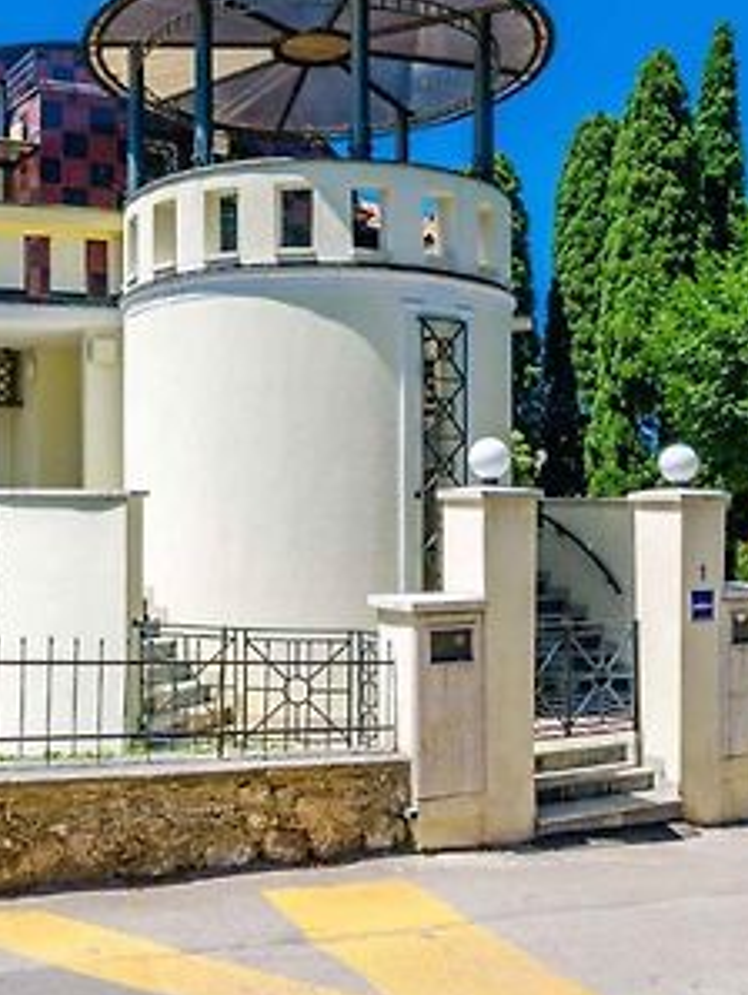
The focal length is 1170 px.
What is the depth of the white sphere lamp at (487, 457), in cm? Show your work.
Edge pixels: (489, 436), (489, 485)
Actual size: about 35.0 cm
Apparent size = 485 - 436 = 49 px
Distance = focal length * actual size / apparent size = 1170 * 35.0 / 49 = 835.7 cm
